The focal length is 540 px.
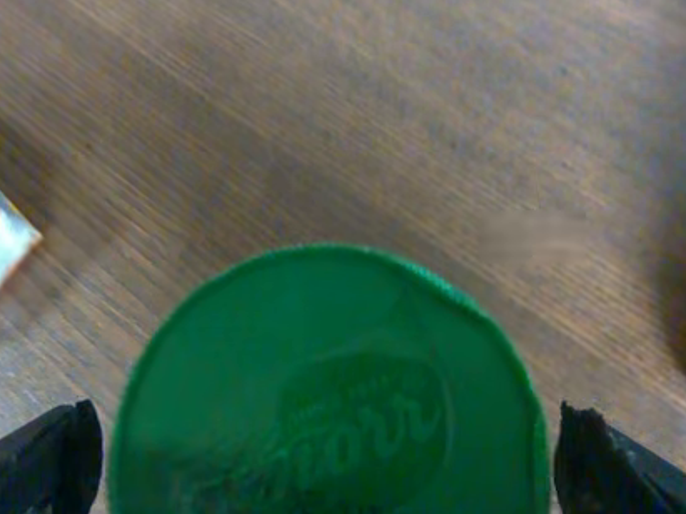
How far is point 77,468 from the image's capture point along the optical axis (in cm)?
8.1

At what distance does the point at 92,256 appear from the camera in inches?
6.88

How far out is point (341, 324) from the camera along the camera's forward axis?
85 millimetres

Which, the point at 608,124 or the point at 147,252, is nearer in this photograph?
the point at 147,252

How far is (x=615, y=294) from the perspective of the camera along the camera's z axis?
177 millimetres

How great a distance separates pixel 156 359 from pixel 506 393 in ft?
0.178

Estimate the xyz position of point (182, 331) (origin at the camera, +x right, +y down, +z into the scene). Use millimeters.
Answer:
(-26, 12, 86)

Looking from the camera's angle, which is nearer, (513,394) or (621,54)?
(513,394)

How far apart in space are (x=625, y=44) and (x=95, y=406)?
8.87 inches

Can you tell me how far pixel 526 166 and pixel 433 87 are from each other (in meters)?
0.044

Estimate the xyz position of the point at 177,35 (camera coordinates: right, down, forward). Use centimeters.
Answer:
(-6.4, -8.5, 20.3)

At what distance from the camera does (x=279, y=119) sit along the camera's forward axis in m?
0.193

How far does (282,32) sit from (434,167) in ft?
0.261

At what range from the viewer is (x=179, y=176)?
0.185 metres

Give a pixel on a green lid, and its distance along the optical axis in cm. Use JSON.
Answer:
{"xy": [327, 394], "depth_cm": 8.3}

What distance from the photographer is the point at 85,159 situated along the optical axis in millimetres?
186

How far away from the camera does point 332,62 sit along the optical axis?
0.201m

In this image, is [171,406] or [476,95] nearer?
[171,406]
